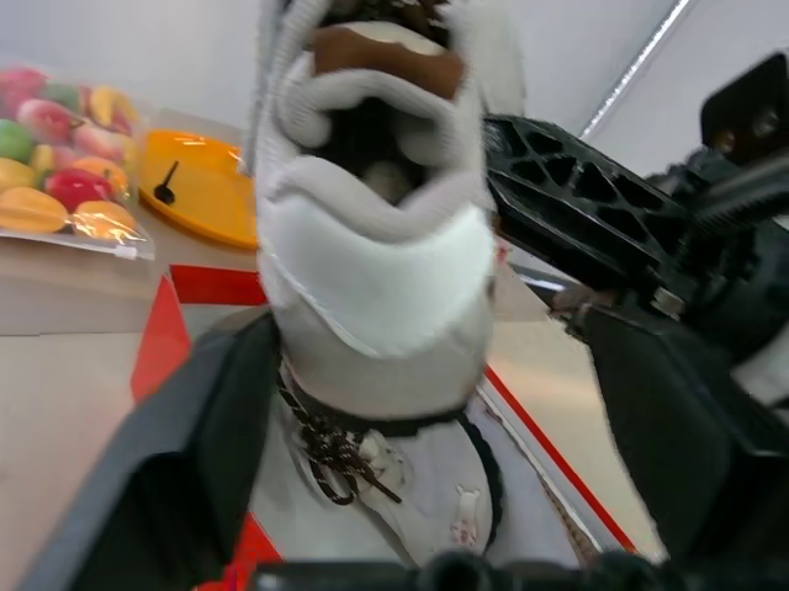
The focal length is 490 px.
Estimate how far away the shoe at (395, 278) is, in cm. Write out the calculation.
Real size ≈ 4.3 cm
Opposite edges: (260, 271), (491, 283)
Size in pixels = √((491 − 260)² + (283 − 271)²) = 231 px
Distance from the camera = focal length × real size ÷ size in pixels = 490 × 4.3 ÷ 231 = 9.1 cm
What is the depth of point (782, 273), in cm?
12.5
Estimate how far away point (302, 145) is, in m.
0.09
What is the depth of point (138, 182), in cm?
35.8
